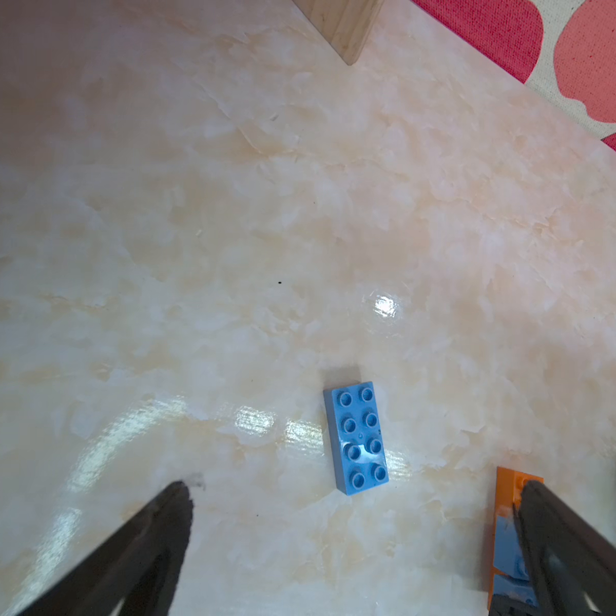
Tell me how much farther the gripper must advance to line up with the blue lego brick at (355, 439). Reply in plain English.
Answer:
The axial distance from the jaws to the blue lego brick at (355, 439) is 0.105 m.
For the blue lego brick at (355, 439), what's the left/right correction for the gripper? Reply in plain English.
Answer:
For the fingers to line up with the blue lego brick at (355, 439), the hand should shift 0.002 m to the left.
